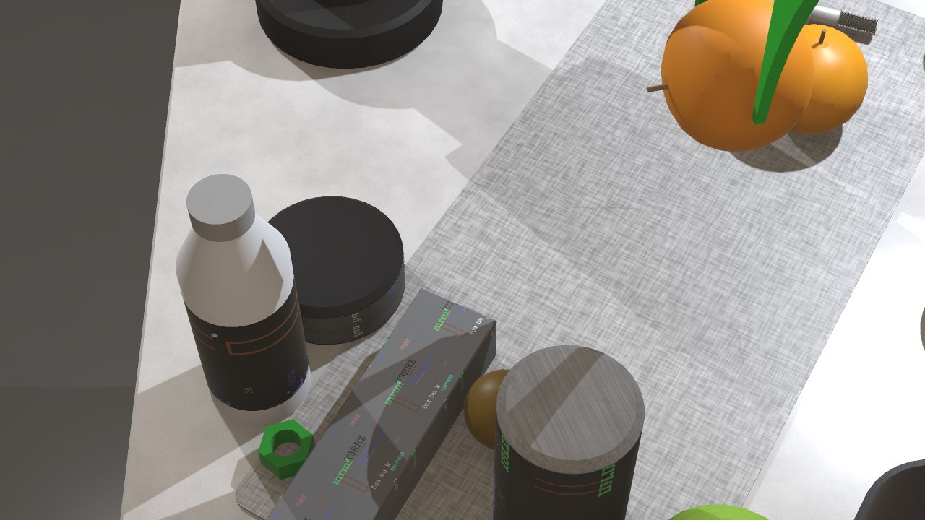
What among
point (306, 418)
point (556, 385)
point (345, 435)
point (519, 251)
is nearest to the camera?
point (556, 385)

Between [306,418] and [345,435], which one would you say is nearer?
[345,435]

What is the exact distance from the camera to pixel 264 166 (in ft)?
2.848

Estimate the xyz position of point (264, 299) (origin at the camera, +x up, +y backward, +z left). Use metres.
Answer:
(-0.019, -0.672, 0.095)

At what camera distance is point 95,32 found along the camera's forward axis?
7.185 ft

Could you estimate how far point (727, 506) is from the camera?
655 mm

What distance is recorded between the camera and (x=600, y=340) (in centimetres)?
78.8

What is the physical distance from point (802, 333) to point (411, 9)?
12.64 inches

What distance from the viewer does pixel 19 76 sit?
2133 mm

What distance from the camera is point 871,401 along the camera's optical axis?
2.511 ft

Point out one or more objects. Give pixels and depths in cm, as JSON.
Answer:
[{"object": "bottle", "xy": [242, 305], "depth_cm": 66.8}]

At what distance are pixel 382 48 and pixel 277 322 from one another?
0.273m

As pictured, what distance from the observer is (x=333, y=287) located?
76.7cm

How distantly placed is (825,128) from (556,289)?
197 mm

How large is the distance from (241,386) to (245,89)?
0.255 m

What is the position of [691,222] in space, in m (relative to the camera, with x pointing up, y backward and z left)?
(0.022, -0.838, -0.137)

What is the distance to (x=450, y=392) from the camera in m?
0.726

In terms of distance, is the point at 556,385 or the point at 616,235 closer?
the point at 556,385
